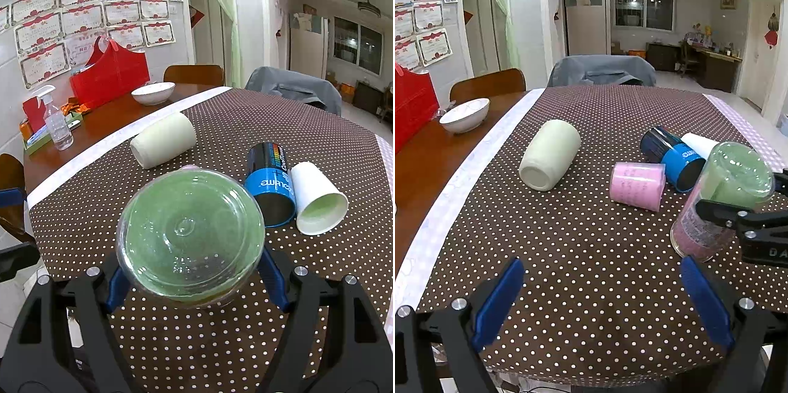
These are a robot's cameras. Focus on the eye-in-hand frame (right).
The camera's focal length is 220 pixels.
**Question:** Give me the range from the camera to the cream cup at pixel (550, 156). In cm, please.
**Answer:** 30.0

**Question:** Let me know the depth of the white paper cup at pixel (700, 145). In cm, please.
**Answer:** 31.9

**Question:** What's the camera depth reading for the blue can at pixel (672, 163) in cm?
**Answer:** 29.6

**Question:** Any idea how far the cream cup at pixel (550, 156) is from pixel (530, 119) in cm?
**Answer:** 29.6

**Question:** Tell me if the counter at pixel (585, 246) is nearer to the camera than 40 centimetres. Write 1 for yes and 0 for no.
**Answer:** 1

